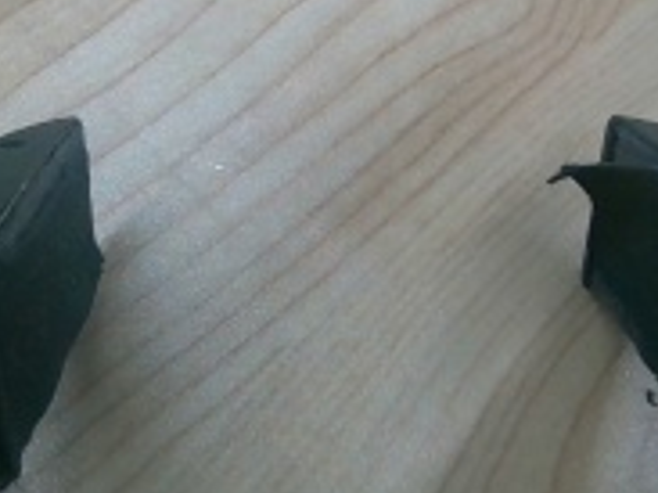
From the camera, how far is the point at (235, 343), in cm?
The depth is 10.7 centimetres.
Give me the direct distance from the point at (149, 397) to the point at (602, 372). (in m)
Just about 0.061 metres.
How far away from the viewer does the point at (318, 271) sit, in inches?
Looks like 4.4 inches.
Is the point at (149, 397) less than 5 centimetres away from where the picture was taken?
no
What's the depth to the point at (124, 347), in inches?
4.2 inches or so.
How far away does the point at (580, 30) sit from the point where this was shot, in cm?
It's about 12.7 centimetres away.
